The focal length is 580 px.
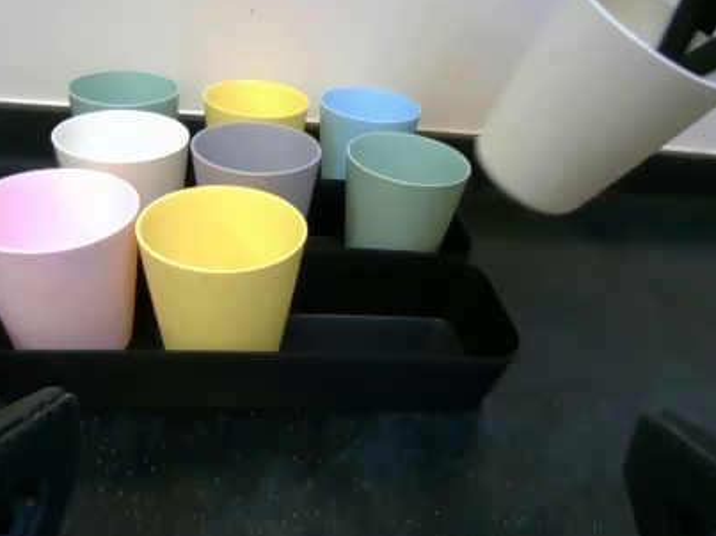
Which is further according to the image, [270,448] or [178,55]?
[178,55]

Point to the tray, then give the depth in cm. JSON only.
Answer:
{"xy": [240, 373], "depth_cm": 27.4}

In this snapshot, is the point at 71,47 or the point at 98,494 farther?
the point at 71,47

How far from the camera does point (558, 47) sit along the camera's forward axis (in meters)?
0.22

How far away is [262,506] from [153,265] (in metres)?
0.12

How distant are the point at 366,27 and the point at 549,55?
11.87 inches

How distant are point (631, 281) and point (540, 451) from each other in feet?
0.69

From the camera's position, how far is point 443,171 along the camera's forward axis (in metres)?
0.40

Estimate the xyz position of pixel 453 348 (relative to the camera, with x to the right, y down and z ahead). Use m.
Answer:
(0.057, 0.048, 0.349)

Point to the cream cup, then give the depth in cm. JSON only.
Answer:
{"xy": [603, 89], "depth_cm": 21.2}

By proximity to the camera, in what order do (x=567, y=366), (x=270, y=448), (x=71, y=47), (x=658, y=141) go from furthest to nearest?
(x=71, y=47) → (x=567, y=366) → (x=270, y=448) → (x=658, y=141)

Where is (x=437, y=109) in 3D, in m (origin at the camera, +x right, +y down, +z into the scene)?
(0.073, -0.147, 0.536)

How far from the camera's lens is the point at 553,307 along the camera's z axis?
403 millimetres

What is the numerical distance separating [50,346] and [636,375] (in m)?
0.33

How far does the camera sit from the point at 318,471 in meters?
0.27

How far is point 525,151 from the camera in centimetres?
24.1

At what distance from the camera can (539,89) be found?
0.23 m

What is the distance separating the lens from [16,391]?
0.859ft

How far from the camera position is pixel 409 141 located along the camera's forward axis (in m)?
0.41
